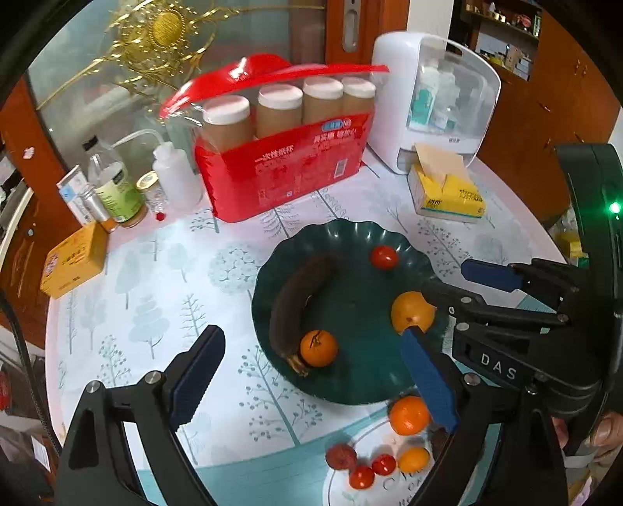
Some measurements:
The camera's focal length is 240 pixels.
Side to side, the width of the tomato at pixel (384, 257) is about 3.8 centimeters.
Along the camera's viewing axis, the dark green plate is 28.6 centimeters out.
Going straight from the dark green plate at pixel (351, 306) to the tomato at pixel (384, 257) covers 7.6 centimeters.
